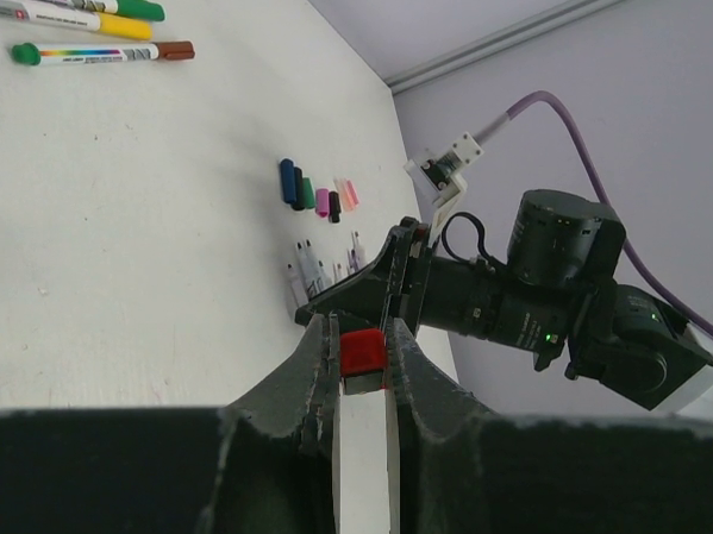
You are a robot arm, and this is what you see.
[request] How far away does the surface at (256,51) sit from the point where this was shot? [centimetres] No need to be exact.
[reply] It's roughly 46 cm from the lens.
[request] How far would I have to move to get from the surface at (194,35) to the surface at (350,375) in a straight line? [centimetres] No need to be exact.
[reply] I get 35 cm.
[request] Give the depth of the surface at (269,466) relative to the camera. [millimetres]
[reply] Close to 48 mm.
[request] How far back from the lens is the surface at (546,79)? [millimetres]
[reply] 806 mm.
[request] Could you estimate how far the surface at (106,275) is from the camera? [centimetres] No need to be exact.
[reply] Its depth is about 25 cm.
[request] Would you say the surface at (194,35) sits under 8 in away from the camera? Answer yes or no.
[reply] No.
